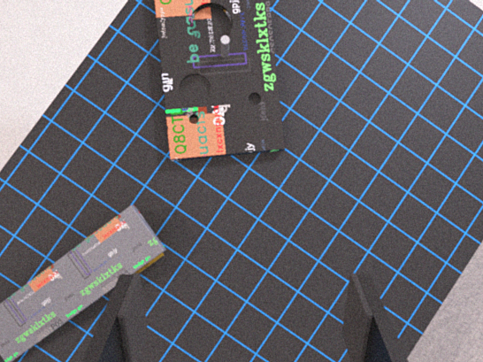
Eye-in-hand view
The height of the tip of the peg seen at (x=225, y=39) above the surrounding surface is 1.5 in.
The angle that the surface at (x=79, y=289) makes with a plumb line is 78°.
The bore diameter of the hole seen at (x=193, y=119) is 0.5 in.
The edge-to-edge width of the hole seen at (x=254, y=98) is 0.6 in.
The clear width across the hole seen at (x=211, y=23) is 2.0 in.
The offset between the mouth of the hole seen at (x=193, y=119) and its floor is 0.5 in.
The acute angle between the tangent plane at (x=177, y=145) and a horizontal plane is 0°.
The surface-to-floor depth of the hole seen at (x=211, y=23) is 0.4 in.
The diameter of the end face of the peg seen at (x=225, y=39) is 0.4 in.
